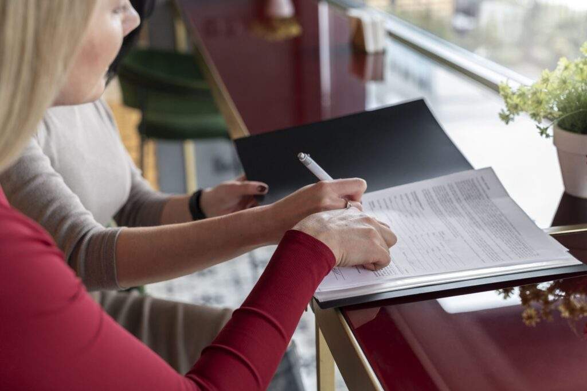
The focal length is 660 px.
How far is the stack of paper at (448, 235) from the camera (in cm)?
82.7
